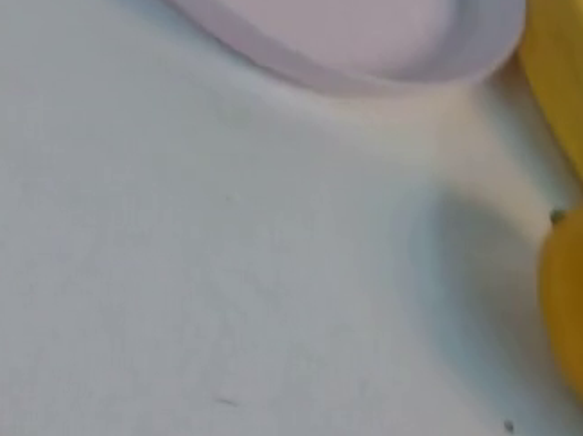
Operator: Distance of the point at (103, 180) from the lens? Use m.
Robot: around 0.279 m
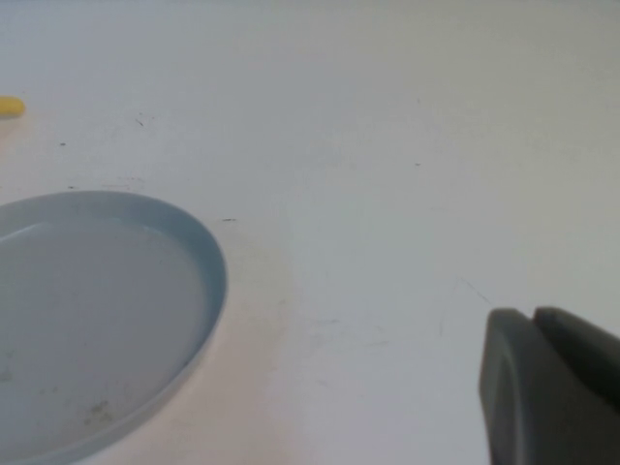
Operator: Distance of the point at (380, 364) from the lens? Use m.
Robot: around 0.268 m
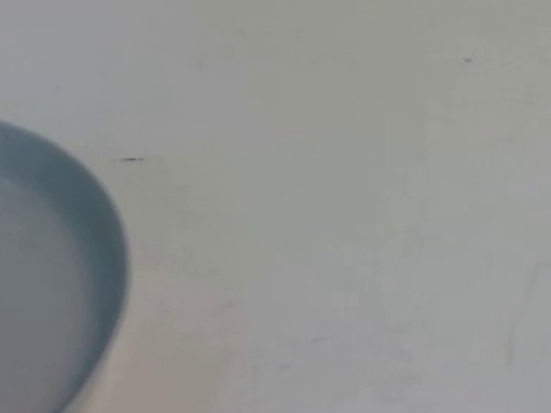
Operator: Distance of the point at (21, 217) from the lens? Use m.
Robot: around 0.312 m
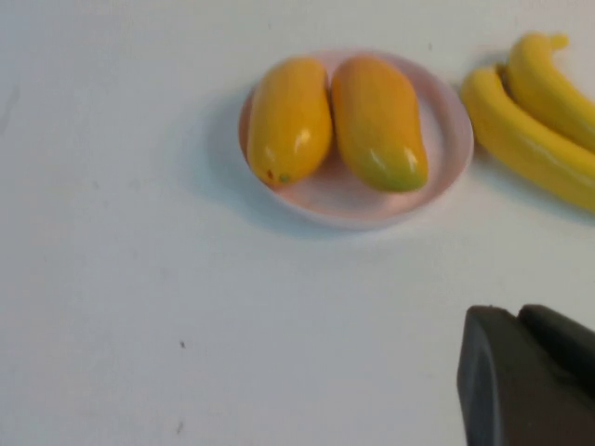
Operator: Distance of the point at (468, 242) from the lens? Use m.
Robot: around 0.405 m
